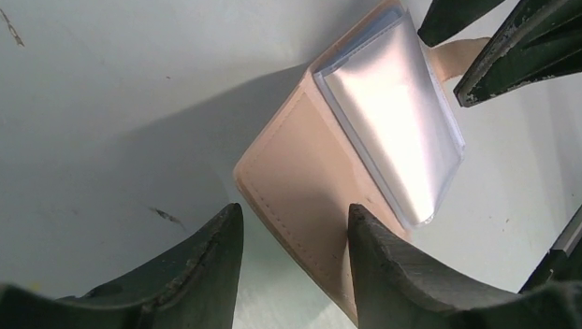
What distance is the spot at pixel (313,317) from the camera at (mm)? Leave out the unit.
175

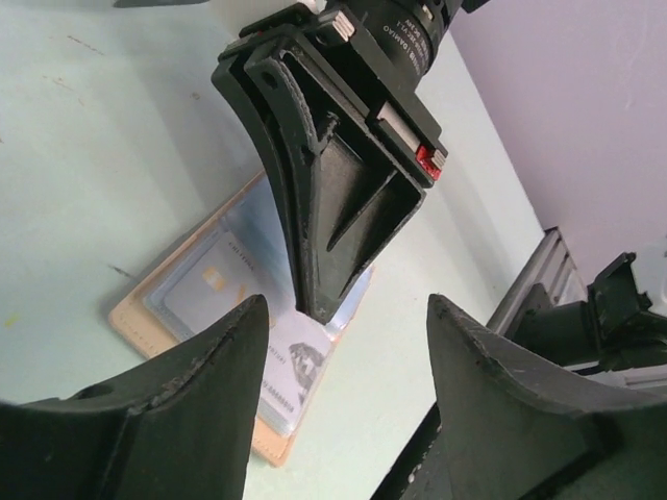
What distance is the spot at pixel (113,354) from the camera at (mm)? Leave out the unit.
180

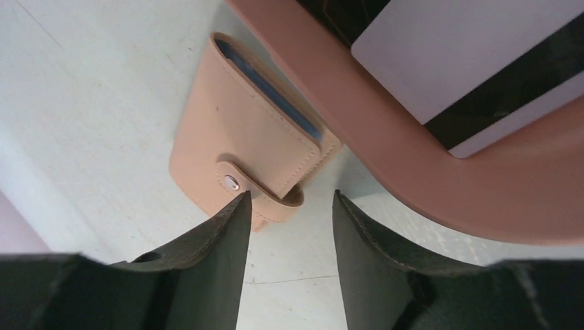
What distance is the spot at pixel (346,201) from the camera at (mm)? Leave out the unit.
131

